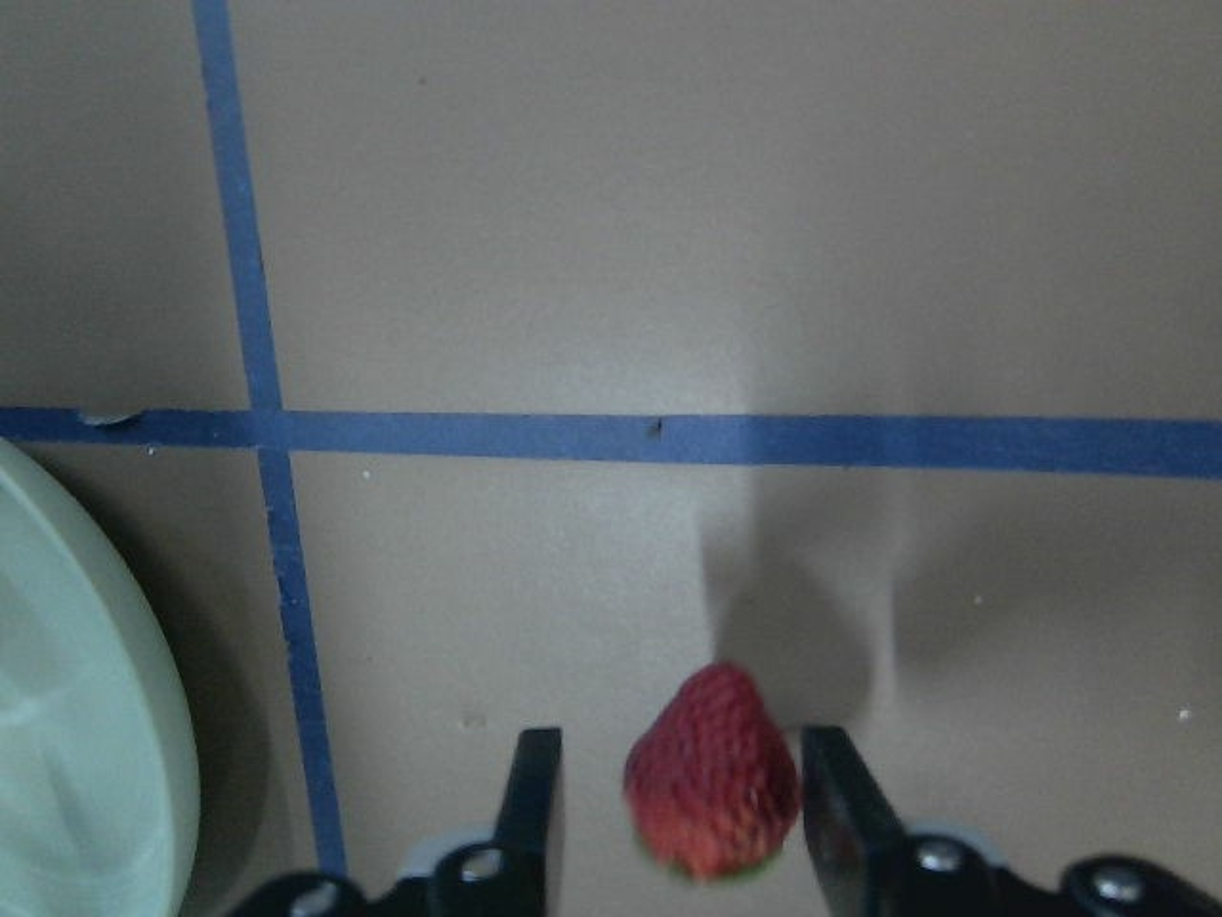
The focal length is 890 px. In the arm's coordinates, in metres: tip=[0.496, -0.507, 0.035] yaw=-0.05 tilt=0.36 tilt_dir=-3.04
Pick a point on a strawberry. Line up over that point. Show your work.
Strawberry: at (711, 774)
Going straight down, the gripper lands at: (681, 780)
Error right in the picture ≈ 0.006 m
Error up in the picture ≈ 0.004 m
Picture right, in the arm's axes = (cos(yaw), sin(yaw)) = (cos(-0.05), sin(-0.05)) = (0.999, -0.050)
Picture up, in the arm's axes = (-sin(yaw), cos(yaw)) = (0.050, 0.999)
Move = error right * picture right + error up * picture up = 0.006 * (0.999, -0.050) + 0.004 * (0.050, 0.999) = (0.006, 0.004) m
New position = tip + move = (0.496, -0.507) + (0.006, 0.004) = (0.502, -0.503) m
Length of the move = sqrt(0.006^2 + 0.004^2) = 0.007 m
Already lined up (within 0.02 m)? 0.007 < 0.02, so yes
